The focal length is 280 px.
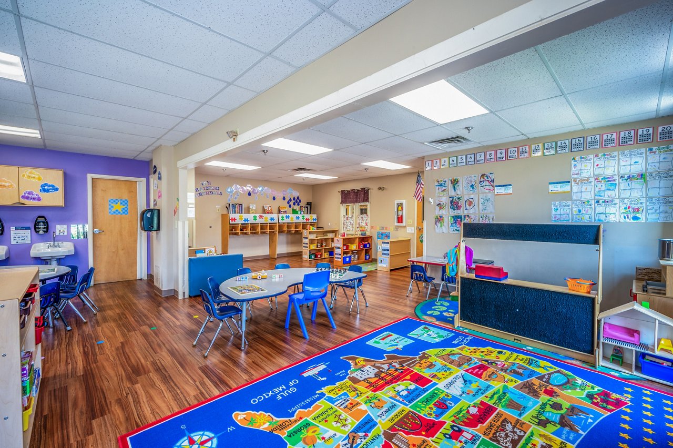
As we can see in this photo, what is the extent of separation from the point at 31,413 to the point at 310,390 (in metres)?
1.98

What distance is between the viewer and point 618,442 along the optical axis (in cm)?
193

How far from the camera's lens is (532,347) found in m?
3.43

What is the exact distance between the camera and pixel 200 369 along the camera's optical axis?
292 cm

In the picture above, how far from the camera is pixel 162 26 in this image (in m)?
2.12

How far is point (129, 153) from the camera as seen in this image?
6.07m

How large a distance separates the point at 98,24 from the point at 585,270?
6.12m

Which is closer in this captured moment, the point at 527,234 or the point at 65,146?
the point at 527,234

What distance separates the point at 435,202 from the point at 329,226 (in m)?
5.82

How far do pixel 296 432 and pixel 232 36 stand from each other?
3.02 metres

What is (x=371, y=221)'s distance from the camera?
32.6ft

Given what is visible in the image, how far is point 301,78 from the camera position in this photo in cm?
281

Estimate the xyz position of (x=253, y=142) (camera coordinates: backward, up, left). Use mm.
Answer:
(-3523, 1013, 1032)

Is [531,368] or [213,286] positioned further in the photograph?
[213,286]

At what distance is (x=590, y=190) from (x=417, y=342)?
341cm

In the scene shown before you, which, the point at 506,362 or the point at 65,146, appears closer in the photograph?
the point at 506,362

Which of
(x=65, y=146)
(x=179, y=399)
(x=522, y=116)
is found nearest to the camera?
(x=179, y=399)

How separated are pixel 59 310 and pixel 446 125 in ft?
20.1

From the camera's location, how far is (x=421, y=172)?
8.05 meters

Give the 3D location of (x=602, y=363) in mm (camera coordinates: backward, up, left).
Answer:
(-2973, -1454, -2778)

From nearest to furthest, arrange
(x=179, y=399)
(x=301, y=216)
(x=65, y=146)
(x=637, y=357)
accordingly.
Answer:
(x=179, y=399), (x=637, y=357), (x=65, y=146), (x=301, y=216)

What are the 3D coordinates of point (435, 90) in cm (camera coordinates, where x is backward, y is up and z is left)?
(-295, 139, -103)

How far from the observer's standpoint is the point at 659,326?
2.77 metres
